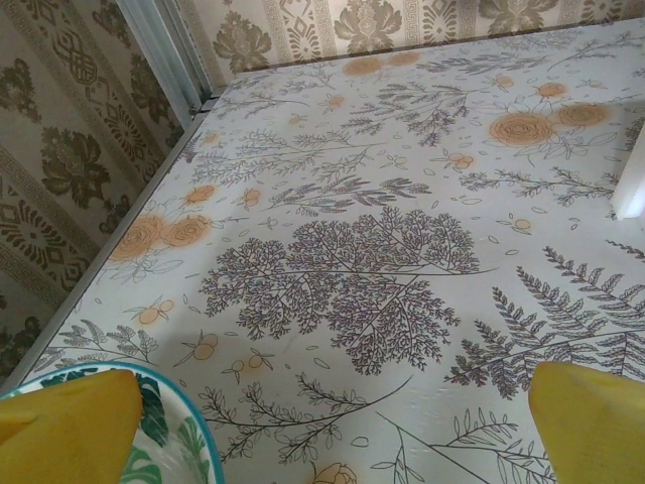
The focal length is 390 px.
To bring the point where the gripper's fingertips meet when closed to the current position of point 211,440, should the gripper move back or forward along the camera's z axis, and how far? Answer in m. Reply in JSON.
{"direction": "forward", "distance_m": 0.020}

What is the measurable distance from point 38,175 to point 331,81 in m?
0.264

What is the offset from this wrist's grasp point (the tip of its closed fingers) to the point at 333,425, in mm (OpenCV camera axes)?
(1, 42, 70)

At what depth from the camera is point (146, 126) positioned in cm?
42.1

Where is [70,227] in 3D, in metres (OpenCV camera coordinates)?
(-0.218, -0.013, 0.331)

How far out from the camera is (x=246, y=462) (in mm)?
161

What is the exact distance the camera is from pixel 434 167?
0.261 m

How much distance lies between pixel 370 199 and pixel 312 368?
11.7 cm

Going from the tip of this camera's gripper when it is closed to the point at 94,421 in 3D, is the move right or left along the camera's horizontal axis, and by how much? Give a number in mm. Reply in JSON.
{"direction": "left", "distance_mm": 49}

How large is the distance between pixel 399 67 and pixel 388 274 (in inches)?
9.79

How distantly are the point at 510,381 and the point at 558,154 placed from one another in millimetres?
157

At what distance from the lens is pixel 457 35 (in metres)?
0.391

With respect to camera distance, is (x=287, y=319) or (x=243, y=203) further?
(x=243, y=203)

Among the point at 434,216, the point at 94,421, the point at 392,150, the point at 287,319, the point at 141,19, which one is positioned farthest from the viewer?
the point at 141,19

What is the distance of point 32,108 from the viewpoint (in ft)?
0.986

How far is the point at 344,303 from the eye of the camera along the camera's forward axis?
20.4 centimetres

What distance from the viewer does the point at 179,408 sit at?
0.125m

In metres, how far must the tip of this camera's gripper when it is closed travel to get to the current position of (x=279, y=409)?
0.091

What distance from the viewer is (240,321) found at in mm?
210

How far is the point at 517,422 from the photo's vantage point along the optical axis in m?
0.150

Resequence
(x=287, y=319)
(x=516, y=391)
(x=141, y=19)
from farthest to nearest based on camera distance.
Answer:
(x=141, y=19) > (x=287, y=319) > (x=516, y=391)

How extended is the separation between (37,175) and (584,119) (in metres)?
0.404

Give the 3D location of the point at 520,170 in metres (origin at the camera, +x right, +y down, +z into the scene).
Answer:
(0.121, -0.045, 0.242)

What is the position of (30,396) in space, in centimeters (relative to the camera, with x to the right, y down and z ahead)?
(-5.9, 3.1, 7.8)

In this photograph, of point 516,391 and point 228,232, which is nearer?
point 516,391

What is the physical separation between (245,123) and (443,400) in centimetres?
29.1

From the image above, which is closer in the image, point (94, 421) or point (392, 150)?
point (94, 421)
